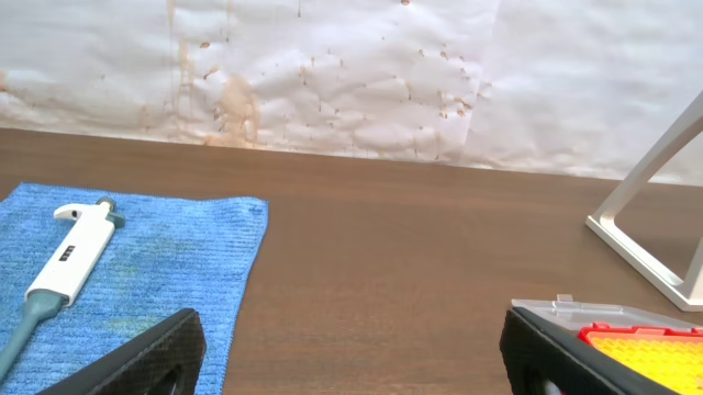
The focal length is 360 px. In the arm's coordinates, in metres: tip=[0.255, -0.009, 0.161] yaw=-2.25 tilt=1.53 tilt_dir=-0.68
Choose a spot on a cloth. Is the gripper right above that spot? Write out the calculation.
Cloth: pixel (188, 263)
Where the gripper would land: below the image
Offset right in the image ≈ -0.148 m
Offset up in the image ≈ 0.197 m
Image right, in the arm's axes = (cos(yaw), sin(yaw)) = (cos(-2.25), sin(-2.25)) = (-0.628, -0.778)
Image up, in the arm's axes = (-sin(yaw), cos(yaw)) = (0.778, -0.628)
Move = offset right × image right + offset up × image up = -0.148 × (-0.628, -0.778) + 0.197 × (0.778, -0.628) = (0.246, -0.009) m
Goal = tip + move = (0.255, -0.009) + (0.246, -0.009) = (0.501, -0.018) m
Length of the move = √(0.246² + (-0.009)²) = 0.246 m
Lined up (within 0.02 m)? 0.246 ≥ 0.02, so no
